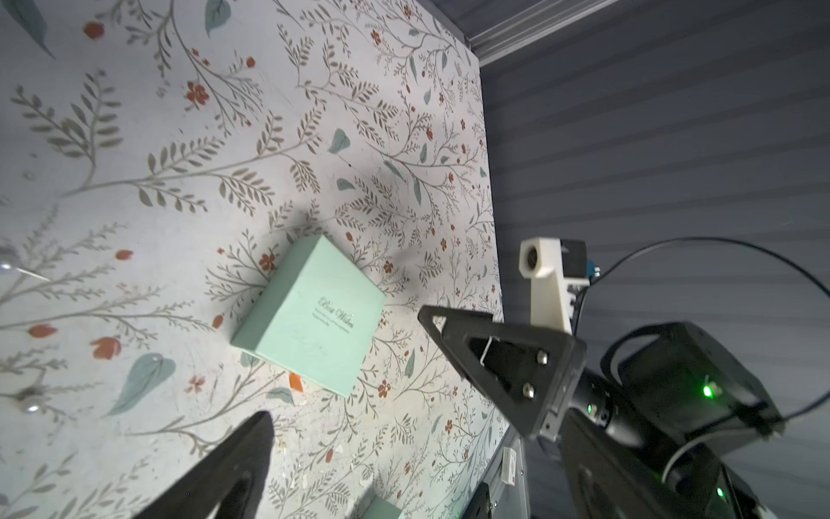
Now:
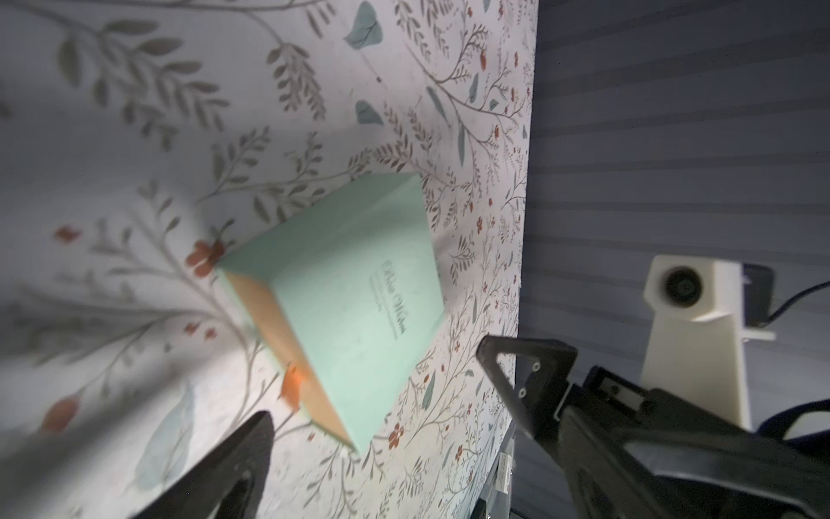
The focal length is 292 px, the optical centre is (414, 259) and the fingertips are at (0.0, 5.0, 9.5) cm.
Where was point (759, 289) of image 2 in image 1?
[577, 254]
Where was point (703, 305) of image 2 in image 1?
[538, 266]
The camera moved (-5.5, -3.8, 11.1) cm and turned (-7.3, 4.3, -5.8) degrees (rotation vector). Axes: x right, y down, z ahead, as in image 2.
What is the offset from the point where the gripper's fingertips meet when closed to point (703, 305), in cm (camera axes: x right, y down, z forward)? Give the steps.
In image 1: (538, 266)
Lens distortion: small
With the camera's turn undone = (538, 266) rotated by (7.3, -4.3, 5.8) degrees = (514, 240)
Shift in x = 514 − 703 = -189 px
Pixels from centre = 514 − 414 = 100 px
Depth = (focal length × move right − pixels from centre × move ahead) / shift = (292 × (-5.5) − 100 × 11.1) / (-189) = (-1606 − 1110) / (-189) = -2716 / (-189) = 14.4 cm
Right of the camera ≈ 14.3 cm
Down from the camera ≈ 2.1 cm
From the fingertips = (right, down, depth) − fingertips = (14.3, 2.1, 14.4) − (0.0, 5.0, 9.5) = (14.3, -2.9, 4.9) cm
Between the fingers? no
